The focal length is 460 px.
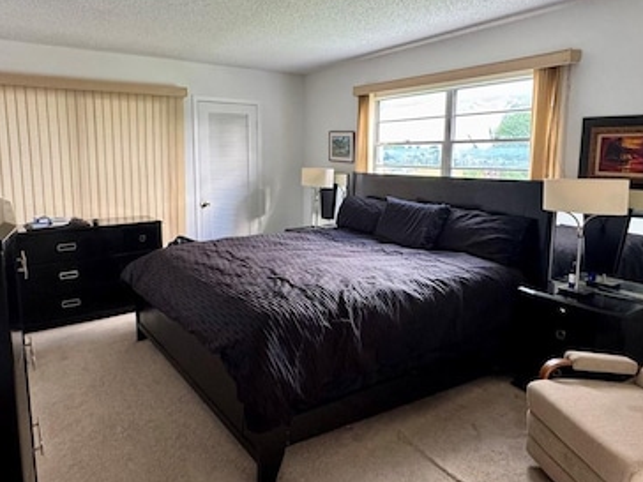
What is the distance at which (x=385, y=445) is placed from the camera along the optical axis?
7.68 feet

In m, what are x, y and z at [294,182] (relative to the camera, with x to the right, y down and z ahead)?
(-0.36, -0.77, 5.86)

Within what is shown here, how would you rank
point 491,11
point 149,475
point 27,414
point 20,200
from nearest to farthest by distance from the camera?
point 27,414, point 149,475, point 491,11, point 20,200

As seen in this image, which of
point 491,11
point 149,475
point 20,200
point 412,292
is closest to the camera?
point 149,475

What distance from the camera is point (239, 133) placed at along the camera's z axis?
5326mm

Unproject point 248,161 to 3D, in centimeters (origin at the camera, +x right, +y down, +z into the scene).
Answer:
(-89, -97, 545)

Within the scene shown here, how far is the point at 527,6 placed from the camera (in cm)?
308

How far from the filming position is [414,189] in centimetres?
422

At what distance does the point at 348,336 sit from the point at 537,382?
88cm

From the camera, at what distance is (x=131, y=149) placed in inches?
179

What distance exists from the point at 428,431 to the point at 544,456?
57 cm

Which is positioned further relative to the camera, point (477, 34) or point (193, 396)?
point (477, 34)

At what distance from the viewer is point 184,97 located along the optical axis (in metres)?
4.77

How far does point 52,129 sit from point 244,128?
79.9 inches

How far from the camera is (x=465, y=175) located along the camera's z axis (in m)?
4.08

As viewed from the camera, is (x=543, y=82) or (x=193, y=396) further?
(x=543, y=82)

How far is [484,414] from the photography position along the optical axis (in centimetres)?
264

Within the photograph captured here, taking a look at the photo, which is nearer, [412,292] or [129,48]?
[412,292]

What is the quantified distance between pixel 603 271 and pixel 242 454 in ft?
7.81

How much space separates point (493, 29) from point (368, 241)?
194 centimetres

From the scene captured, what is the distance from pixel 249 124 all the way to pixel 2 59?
2.47 metres

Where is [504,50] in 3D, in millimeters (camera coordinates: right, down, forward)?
(1393, -1473, 3507)

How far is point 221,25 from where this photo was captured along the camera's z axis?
341 centimetres
